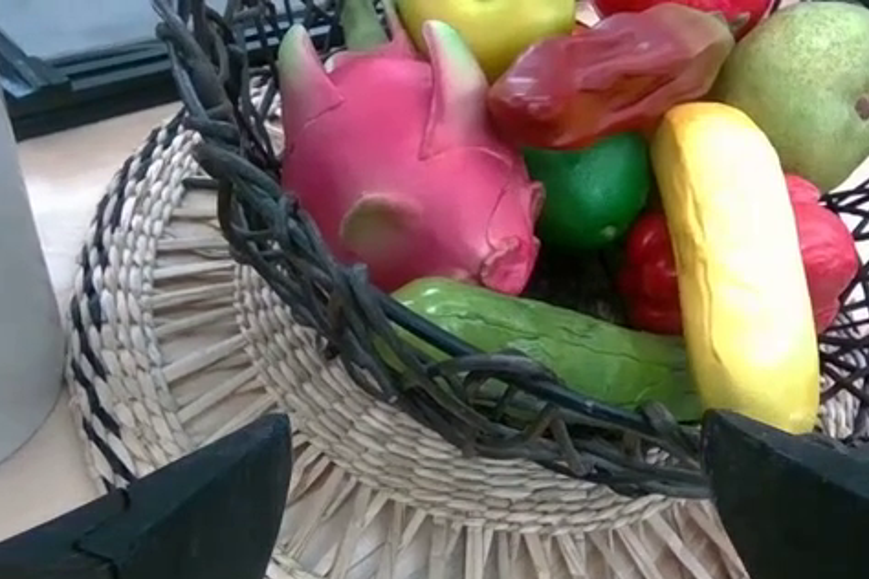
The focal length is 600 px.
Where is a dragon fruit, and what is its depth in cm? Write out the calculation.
Position in the image: (398, 165)
Edges: (282, 161), (521, 157)
Size in the image = √((521 − 282)² + (161 − 157)²) = 239 px
Real size ≈ 7.7 cm
Depth = focal length × real size / size in the image = 600 × 7.7 / 239 = 19.3 cm
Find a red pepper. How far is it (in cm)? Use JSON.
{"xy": [611, 74], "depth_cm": 19.4}
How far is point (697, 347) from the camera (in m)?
0.181
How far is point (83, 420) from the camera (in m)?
0.209
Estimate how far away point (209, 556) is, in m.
0.077
